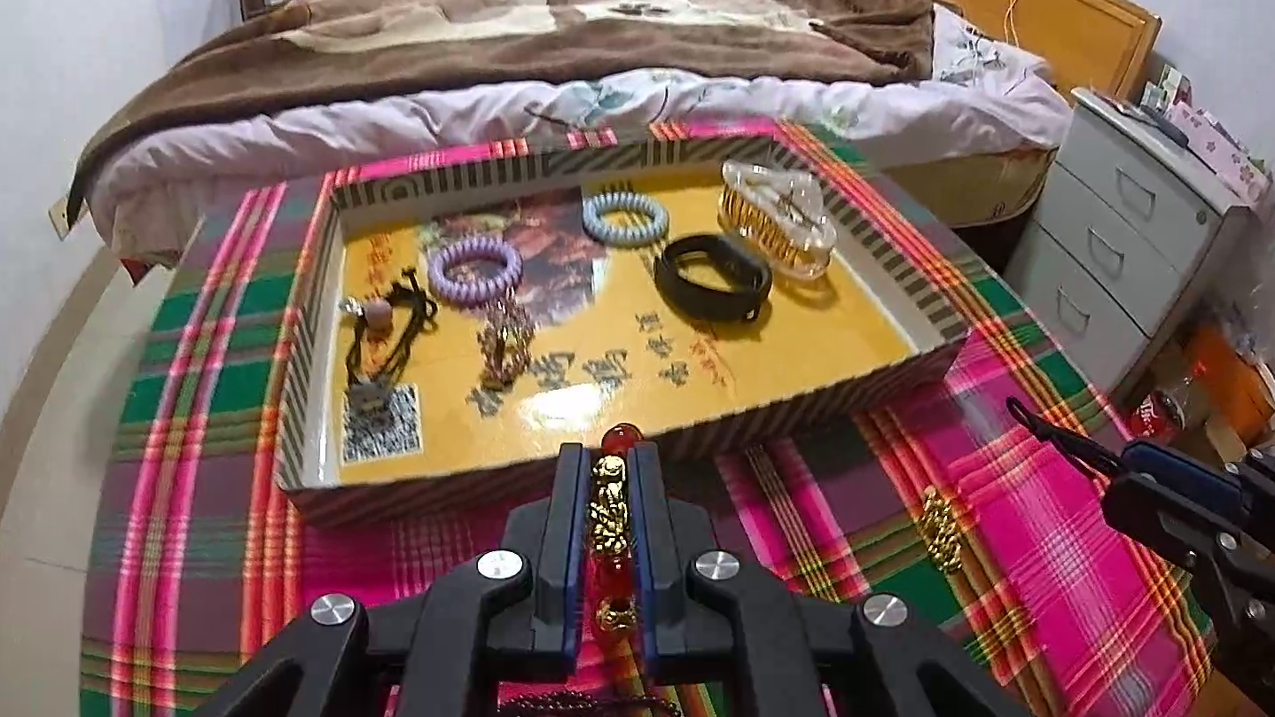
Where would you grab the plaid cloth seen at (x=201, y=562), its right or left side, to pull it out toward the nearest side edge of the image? Left
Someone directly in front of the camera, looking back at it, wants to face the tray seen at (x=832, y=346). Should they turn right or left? Left
